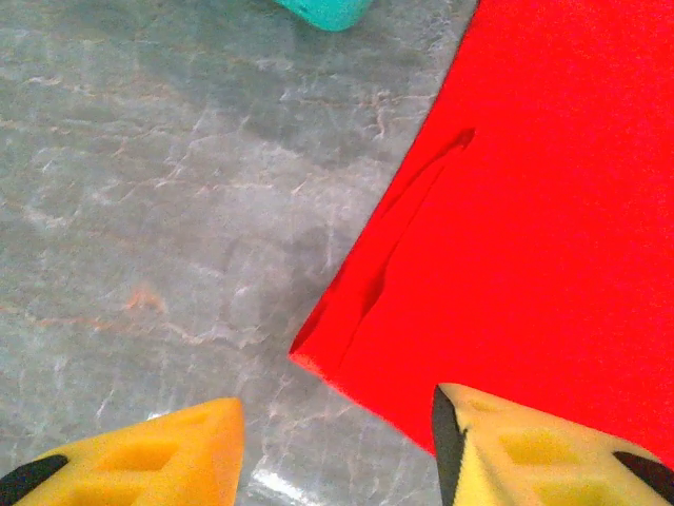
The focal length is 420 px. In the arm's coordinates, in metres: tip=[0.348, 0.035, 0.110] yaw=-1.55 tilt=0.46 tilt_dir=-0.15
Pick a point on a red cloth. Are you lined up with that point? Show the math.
Red cloth: pixel (507, 273)
Going straight down, the gripper lands at: (323, 334)
Error right in the image ~ 0.088 m
Error up in the image ~ 0.024 m
Image right, in the arm's axes = (cos(yaw), sin(yaw)) = (cos(-1.55), sin(-1.55)) = (0.021, -1.000)
Image up, in the arm's axes = (-sin(yaw), cos(yaw)) = (1.000, 0.021)
Move = error right * image right + error up * image up = 0.088 * (0.021, -1.000) + 0.024 * (1.000, 0.021) = (0.026, -0.087) m
Goal = tip + move = (0.348, 0.035) + (0.026, -0.087) = (0.374, -0.052) m
Length of the move = sqrt(0.026**2 + (-0.087)**2) = 0.091 m
Lined up (within 0.02 m)? 0.091 >= 0.02, so no
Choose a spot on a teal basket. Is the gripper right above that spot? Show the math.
Teal basket: pixel (329, 15)
Going straight down, the gripper lands at: (323, 334)
Error right in the image ~ 0.005 m
Error up in the image ~ 0.136 m
Image right, in the arm's axes = (cos(yaw), sin(yaw)) = (cos(-1.55), sin(-1.55)) = (0.021, -1.000)
Image up, in the arm's axes = (-sin(yaw), cos(yaw)) = (1.000, 0.021)
Move = error right * image right + error up * image up = 0.005 * (0.021, -1.000) + 0.136 * (1.000, 0.021) = (0.136, -0.002) m
Goal = tip + move = (0.348, 0.035) + (0.136, -0.002) = (0.484, 0.033) m
Length of the move = sqrt(0.136**2 + (-0.002)**2) = 0.136 m
Lined up (within 0.02 m)? 0.136 >= 0.02, so no
